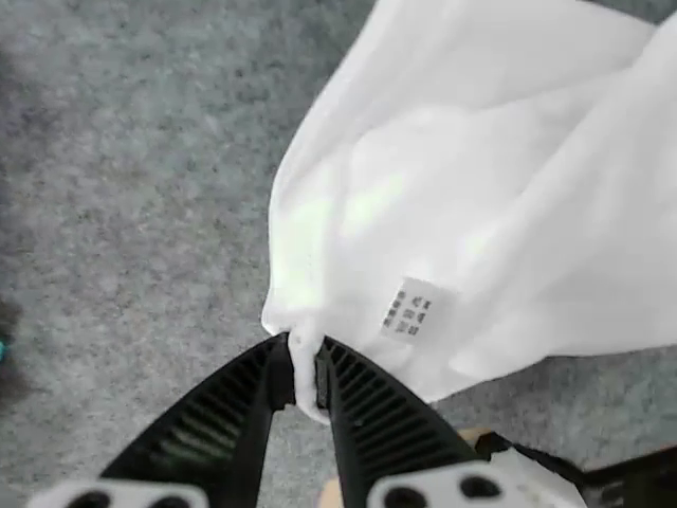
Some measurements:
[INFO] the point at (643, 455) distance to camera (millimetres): 227
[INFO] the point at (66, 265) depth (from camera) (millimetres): 150
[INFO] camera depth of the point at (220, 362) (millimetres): 175
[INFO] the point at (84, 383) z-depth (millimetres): 177
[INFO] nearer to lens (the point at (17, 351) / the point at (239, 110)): point at (239, 110)
